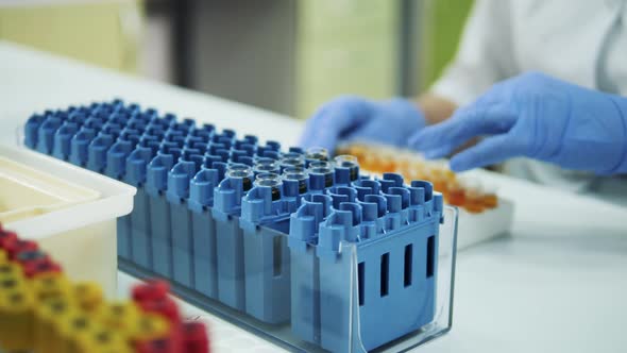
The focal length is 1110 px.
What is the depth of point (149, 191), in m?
0.949
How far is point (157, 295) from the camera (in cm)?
76.2
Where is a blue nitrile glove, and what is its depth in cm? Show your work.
Pixel: (362, 122)
Endpoints: (305, 128), (423, 116)
Size in pixels = sqrt((423 - 305)^2 + (128 - 116)^2) = 119 px
True size ≈ 14.0 cm
Distance from the camera = focal length * true size / size in pixels = 1110 * 14.0 / 119 = 130.6 cm
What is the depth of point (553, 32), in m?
1.314
